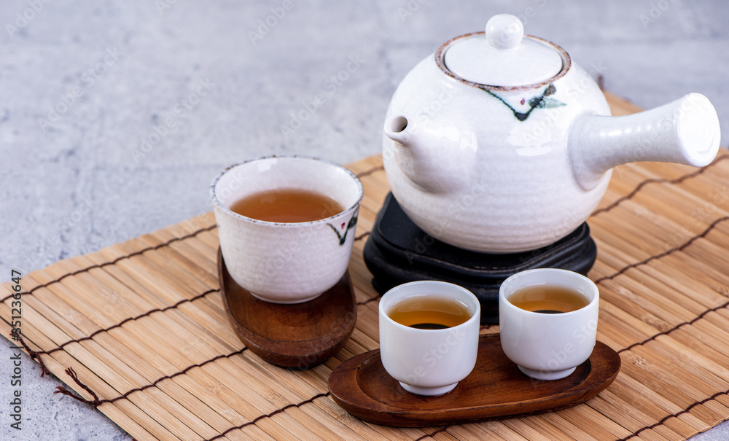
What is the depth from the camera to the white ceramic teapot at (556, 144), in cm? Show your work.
Opposite edges: (382, 138), (719, 138)
Physical span parallel to the image plane ≈ 17.8 cm
Span in the image = 719 − 382 = 337 px
Focal length ≈ 2150 px
Depth = focal length × physical span ÷ span in the image = 2150 × 17.8 ÷ 337 = 113.6 cm
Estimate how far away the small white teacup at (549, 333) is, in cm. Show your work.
Opposite edges: (549, 268), (549, 380)
Physical span parallel to the image plane ≈ 5.7 cm
Span in the image = 380 − 268 = 112 px
Depth = focal length × physical span ÷ span in the image = 2150 × 5.7 ÷ 112 = 109.4 cm
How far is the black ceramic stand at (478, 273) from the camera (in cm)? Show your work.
Opposite edges: (365, 242), (586, 275)
Physical span parallel to the image plane ≈ 12.3 cm
Span in the image = √((586 − 365)² + (275 − 242)²) = 223 px
Depth = focal length × physical span ÷ span in the image = 2150 × 12.3 ÷ 223 = 118.6 cm
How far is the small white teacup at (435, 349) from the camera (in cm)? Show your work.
Opposite edges: (429, 281), (429, 395)
Physical span parallel to the image plane ≈ 5.8 cm
Span in the image = 395 − 281 = 114 px
Depth = focal length × physical span ÷ span in the image = 2150 × 5.8 ÷ 114 = 109.4 cm
